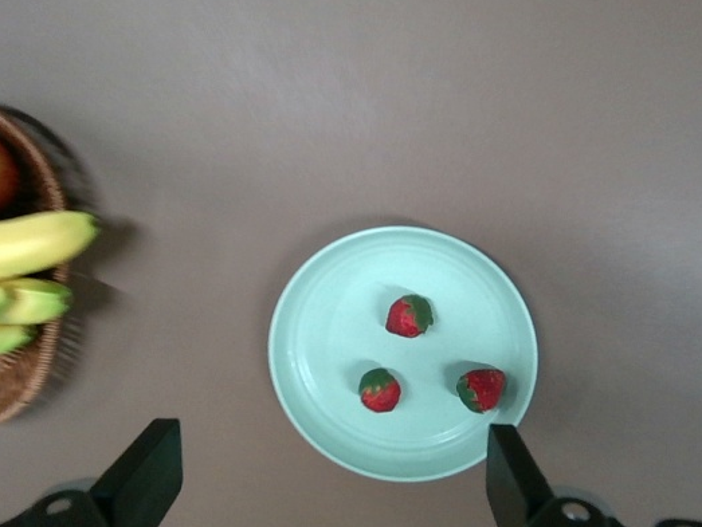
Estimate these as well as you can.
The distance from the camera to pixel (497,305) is 38.1 cm.
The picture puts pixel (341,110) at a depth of 38.0 cm.
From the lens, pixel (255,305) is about 42.0 cm away.
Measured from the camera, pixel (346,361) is 41.4 cm away.
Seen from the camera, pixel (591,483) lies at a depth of 40.4 cm.
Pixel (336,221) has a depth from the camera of 39.7 cm.
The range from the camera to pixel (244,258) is 41.4 cm.
